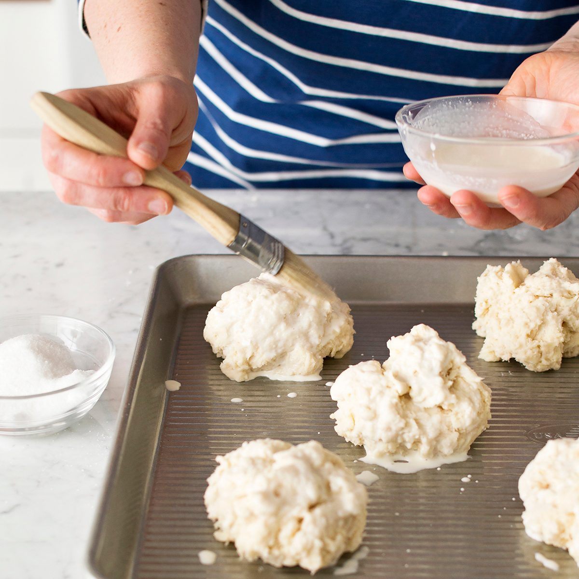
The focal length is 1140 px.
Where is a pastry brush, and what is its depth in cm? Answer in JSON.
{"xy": [185, 199], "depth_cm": 61.6}
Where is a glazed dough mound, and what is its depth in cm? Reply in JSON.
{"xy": [286, 503], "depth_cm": 55.5}
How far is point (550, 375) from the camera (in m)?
0.71
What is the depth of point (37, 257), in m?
0.85
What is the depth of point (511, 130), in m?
0.73
